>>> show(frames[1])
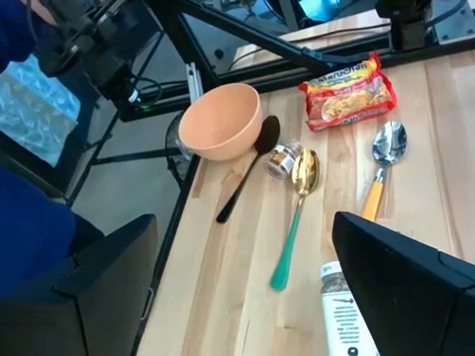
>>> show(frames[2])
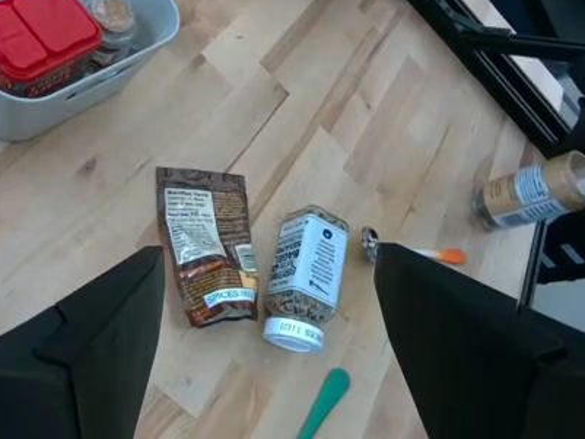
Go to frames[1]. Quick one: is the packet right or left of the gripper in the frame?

Right.

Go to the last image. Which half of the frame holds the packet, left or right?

Left.

